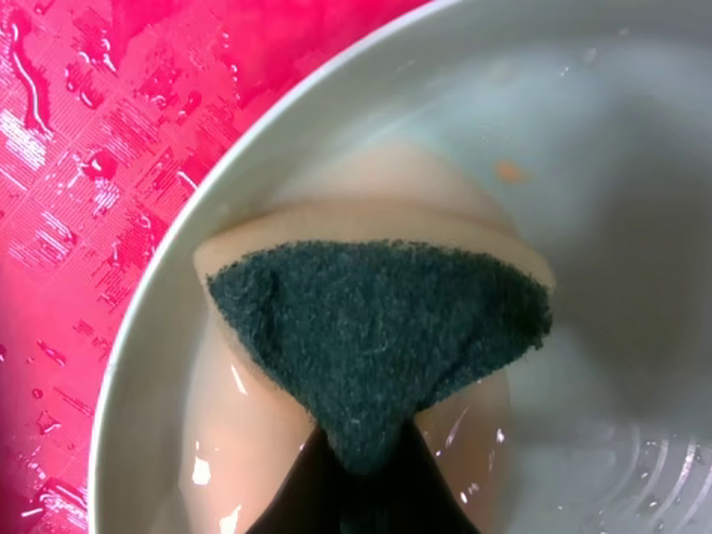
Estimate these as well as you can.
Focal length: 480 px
What's the depth of the spot at column 565, row 180 in this frame?
=> 9.2 cm
Tell me if the spot at column 353, row 181 is beyond 20 cm from the camera.
=> nope
How far would I have to move to get from the spot at column 565, row 180 to the spot at column 413, row 111 in a straight line?
=> 3.2 cm
Distance of the spot at column 353, row 181 relative to the spot at column 255, row 178?
=> 1.8 cm
Depth to the spot at column 430, row 279, please.
=> 8.3 cm
Tell me the distance between the camera and the spot at column 591, row 249.
=> 9.6 cm
